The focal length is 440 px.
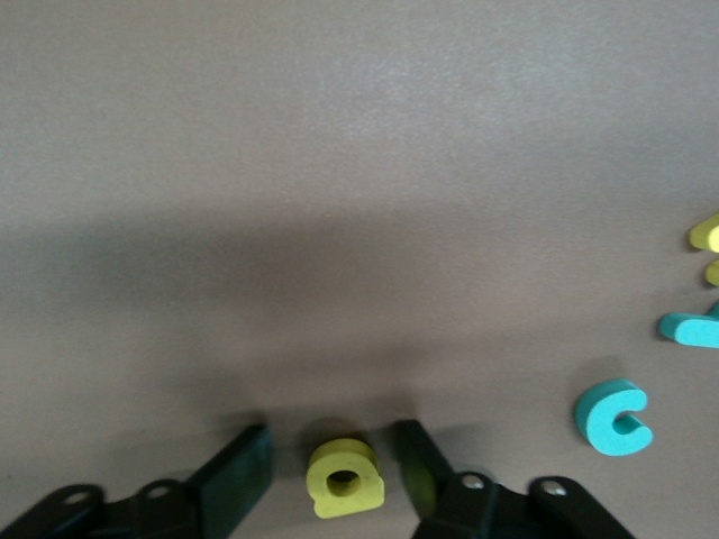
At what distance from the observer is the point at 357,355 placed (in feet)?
0.46

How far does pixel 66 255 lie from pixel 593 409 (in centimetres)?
17.3

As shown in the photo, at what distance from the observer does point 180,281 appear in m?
0.13

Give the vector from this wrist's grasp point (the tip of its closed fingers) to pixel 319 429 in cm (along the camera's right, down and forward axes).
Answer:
(-0.4, -1.0, -1.8)

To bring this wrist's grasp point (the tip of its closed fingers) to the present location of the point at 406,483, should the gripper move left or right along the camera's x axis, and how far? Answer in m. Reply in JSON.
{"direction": "right", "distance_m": 0.024}

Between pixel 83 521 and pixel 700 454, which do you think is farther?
pixel 700 454

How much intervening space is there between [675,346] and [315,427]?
12.4 centimetres

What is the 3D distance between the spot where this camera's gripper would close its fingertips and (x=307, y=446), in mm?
19

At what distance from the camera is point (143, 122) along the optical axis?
12.1 centimetres

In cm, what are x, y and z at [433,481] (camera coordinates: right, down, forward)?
(1.9, 5.5, 11.5)

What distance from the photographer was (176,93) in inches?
4.72

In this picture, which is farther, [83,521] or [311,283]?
[311,283]

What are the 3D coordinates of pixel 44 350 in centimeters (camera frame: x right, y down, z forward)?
(-10.0, 2.4, 13.6)

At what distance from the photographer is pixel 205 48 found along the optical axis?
118 millimetres

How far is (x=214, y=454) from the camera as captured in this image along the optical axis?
0.481 feet

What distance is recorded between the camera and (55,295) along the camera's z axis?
0.432 ft

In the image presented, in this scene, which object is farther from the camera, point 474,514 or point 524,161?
point 524,161

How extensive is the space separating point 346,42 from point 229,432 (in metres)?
0.13

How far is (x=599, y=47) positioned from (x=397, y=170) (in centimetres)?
6.6

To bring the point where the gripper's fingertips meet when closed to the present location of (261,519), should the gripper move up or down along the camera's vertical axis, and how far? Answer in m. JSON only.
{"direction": "down", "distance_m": 0.025}

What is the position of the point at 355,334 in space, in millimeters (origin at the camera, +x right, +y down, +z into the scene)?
(-2, 19, 139)

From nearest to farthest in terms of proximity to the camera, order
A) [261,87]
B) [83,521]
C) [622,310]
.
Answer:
[83,521] < [261,87] < [622,310]

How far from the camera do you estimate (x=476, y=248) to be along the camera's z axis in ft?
0.44

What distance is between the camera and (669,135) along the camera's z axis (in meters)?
0.13

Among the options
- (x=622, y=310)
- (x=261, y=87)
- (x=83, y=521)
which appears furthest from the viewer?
(x=622, y=310)

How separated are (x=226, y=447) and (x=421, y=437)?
62mm
